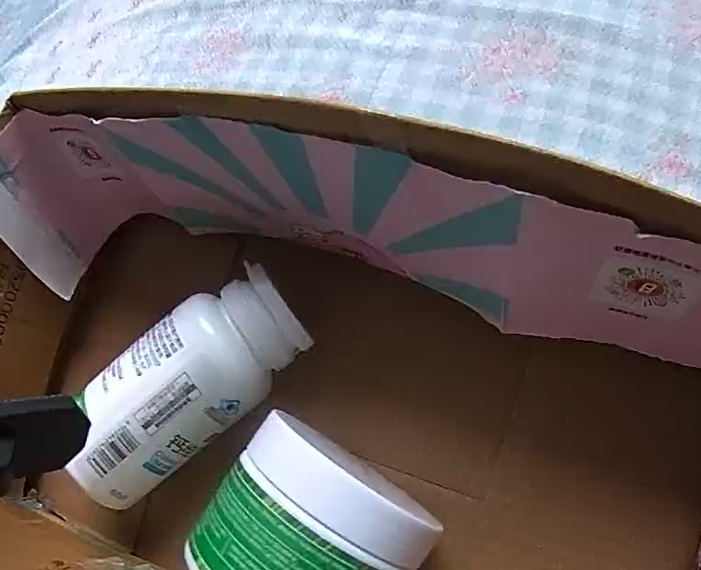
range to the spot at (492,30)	0.267 m
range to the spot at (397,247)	0.196 m
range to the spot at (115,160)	0.222 m
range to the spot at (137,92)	0.173 m
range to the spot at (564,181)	0.127 m
